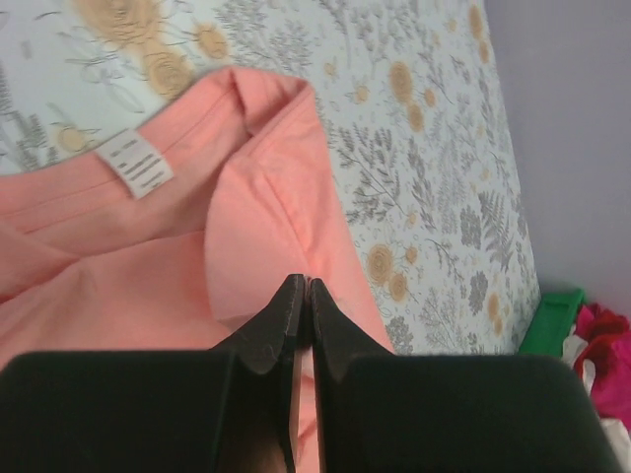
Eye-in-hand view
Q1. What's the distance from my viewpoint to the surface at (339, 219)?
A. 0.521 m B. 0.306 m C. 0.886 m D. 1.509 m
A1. B. 0.306 m

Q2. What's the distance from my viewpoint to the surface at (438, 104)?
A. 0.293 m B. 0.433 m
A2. B. 0.433 m

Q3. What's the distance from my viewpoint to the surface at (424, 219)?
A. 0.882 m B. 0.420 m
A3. B. 0.420 m

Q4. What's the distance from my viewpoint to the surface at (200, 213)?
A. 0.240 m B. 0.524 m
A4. A. 0.240 m

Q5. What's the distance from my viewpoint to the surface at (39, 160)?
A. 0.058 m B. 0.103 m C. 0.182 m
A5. C. 0.182 m

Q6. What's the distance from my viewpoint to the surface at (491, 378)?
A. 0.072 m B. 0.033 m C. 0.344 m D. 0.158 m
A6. B. 0.033 m

